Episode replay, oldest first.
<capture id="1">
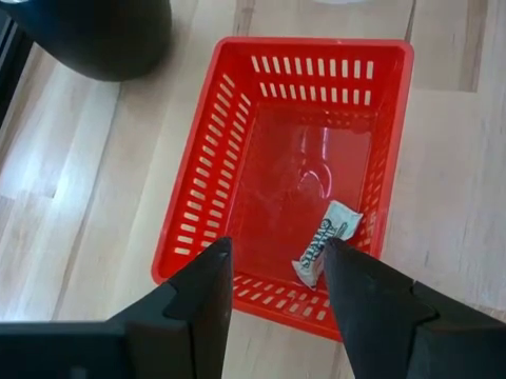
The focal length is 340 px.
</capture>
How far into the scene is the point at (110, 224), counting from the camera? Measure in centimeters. 26.6 cm
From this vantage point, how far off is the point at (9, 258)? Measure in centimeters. 28.7 cm
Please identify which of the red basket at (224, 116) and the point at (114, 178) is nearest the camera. The red basket at (224, 116)
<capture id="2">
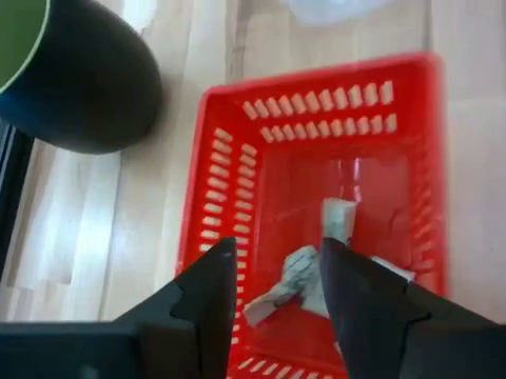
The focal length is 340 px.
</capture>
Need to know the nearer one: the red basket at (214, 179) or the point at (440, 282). The point at (440, 282)
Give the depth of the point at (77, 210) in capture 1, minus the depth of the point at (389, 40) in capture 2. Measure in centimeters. 7.5 cm
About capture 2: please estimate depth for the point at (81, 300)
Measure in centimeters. 26.0 cm
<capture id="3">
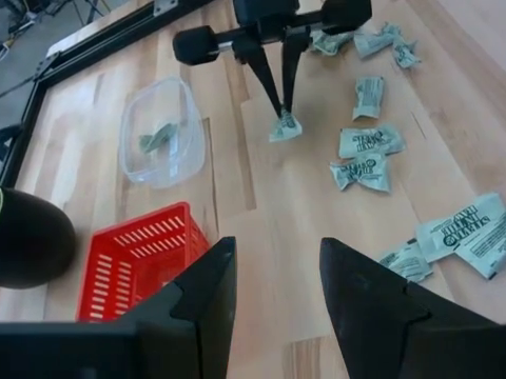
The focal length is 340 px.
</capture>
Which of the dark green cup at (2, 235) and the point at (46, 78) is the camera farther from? The point at (46, 78)
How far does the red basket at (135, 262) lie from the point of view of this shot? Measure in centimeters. 35.3 cm
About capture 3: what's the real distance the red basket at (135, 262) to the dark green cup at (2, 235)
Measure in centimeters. 12.7 cm
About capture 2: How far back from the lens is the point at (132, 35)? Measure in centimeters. 23.5 cm
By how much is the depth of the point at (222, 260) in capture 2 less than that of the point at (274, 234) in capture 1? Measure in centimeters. 14.0 cm
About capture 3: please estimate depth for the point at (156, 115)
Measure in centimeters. 47.5 cm
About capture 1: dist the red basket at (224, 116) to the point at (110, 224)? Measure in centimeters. 12.8 cm
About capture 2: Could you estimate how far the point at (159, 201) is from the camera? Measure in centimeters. 25.1 cm
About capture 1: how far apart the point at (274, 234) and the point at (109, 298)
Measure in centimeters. 13.3 cm
